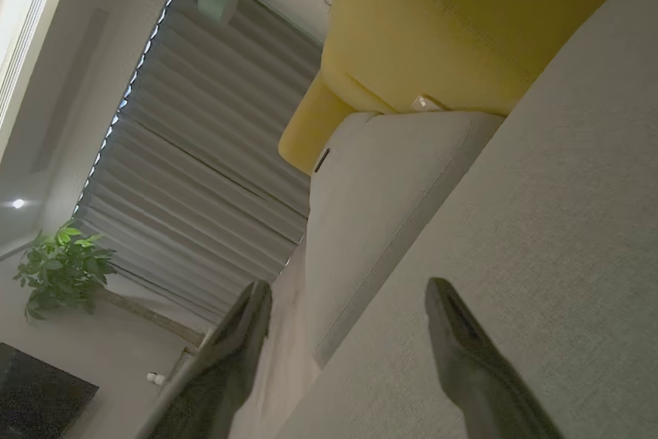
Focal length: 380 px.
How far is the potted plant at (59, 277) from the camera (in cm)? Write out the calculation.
Real span ≈ 74.2 cm
Opposite edges: (36, 319), (83, 237)
Span in pixels = √((83 − 36)² + (319 − 237)²) = 95 px
Distance = focal length × real span / span in pixels = 380 × 74.2 / 95 = 296.8 cm
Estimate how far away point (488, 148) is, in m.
0.446
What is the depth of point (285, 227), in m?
3.904
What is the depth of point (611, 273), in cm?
20.1
